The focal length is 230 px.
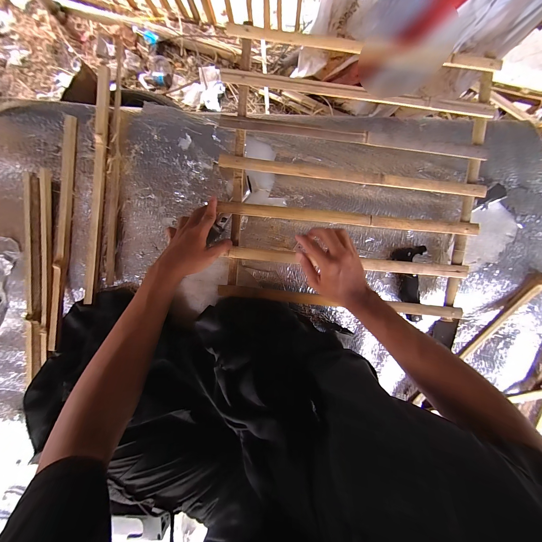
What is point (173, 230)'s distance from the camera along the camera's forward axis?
44.9 cm

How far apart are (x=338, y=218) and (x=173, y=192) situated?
0.355 meters

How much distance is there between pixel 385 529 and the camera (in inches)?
10.54

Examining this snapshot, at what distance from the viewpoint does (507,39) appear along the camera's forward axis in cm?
67.0

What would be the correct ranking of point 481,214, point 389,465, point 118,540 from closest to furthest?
point 389,465 < point 481,214 < point 118,540

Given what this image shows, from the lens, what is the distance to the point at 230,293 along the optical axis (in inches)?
18.35

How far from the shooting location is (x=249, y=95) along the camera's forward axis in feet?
3.684

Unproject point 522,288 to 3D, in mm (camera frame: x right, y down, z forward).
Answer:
(532, 37, 486)

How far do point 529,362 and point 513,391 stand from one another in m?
0.073

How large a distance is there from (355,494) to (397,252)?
411 millimetres

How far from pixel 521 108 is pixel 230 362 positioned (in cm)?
162.8

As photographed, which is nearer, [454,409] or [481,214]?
[454,409]

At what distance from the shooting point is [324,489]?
310mm

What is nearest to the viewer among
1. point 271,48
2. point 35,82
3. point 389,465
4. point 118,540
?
point 389,465

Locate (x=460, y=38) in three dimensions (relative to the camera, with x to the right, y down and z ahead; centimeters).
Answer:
(54.4, -66.7, 66.0)

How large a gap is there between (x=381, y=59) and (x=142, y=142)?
84.1cm

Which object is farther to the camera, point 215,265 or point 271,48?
point 271,48

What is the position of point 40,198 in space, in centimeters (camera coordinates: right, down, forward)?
(-50.0, -15.8, 50.0)

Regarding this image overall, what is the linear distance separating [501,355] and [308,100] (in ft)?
3.719

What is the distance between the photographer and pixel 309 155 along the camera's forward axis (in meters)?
0.486

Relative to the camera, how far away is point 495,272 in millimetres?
488

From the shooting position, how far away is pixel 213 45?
1.095 m
